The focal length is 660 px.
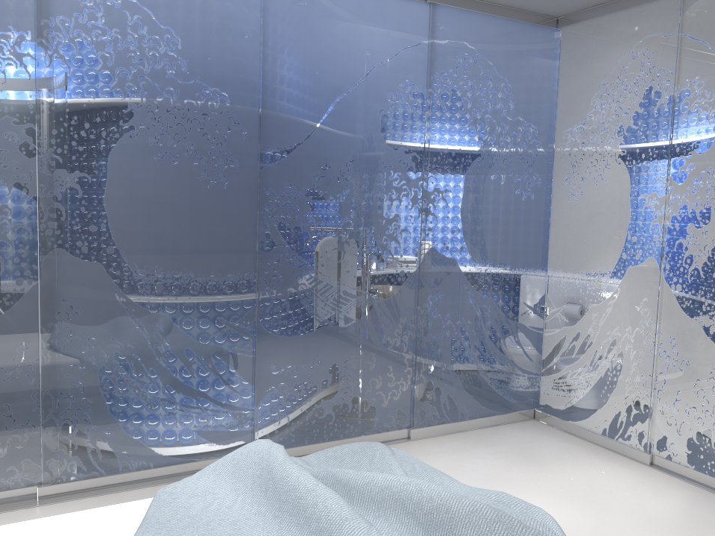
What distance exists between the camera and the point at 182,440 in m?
3.49

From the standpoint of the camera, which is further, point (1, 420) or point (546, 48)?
point (546, 48)

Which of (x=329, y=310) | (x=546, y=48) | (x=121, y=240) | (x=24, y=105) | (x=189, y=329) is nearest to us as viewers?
(x=24, y=105)

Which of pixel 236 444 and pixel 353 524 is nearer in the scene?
pixel 353 524

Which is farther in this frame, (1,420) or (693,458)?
(693,458)

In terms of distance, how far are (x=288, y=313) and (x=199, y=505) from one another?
5.24 feet

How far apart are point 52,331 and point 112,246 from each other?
0.49 metres

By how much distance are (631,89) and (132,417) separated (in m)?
3.36

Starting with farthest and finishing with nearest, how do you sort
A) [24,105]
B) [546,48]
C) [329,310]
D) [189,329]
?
[546,48]
[329,310]
[189,329]
[24,105]

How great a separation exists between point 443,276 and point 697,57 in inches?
73.0

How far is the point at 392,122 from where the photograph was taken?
3.91m

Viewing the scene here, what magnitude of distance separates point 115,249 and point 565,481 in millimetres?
2671

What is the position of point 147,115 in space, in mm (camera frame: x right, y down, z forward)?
(-1030, -748, 3245)

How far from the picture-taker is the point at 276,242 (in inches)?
142

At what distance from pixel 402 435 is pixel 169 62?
2.56 m

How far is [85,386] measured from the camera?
3.23m

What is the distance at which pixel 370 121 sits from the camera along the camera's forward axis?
3.83 meters

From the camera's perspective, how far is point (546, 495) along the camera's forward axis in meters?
3.43

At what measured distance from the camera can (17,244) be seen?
3042 mm

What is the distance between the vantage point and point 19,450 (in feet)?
10.3

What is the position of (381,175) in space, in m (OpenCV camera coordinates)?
(0.14, -0.55, 3.90)

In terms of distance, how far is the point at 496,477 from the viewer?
3639 mm

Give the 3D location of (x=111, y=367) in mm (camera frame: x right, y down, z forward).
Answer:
(-1223, 497, 3277)
